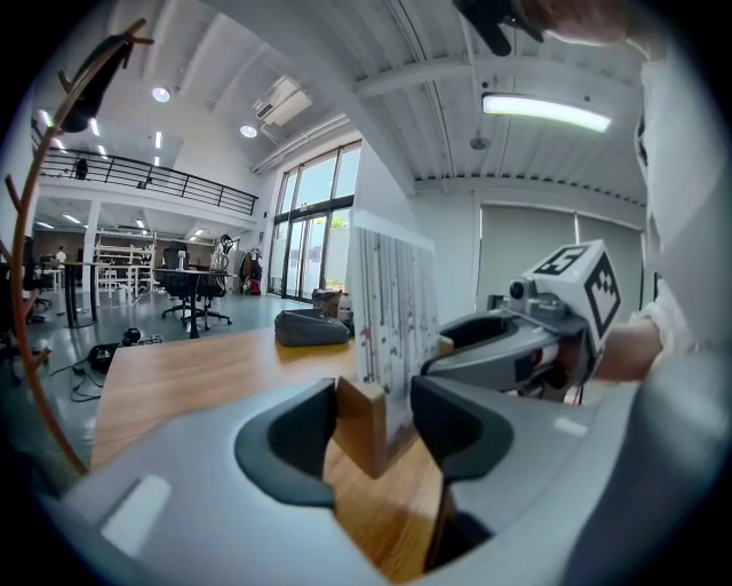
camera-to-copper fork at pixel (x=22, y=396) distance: copper fork not visible
point (x=446, y=190)-point (x=453, y=150) closer to camera: point (x=453, y=150)
block pixel: (x=360, y=425)
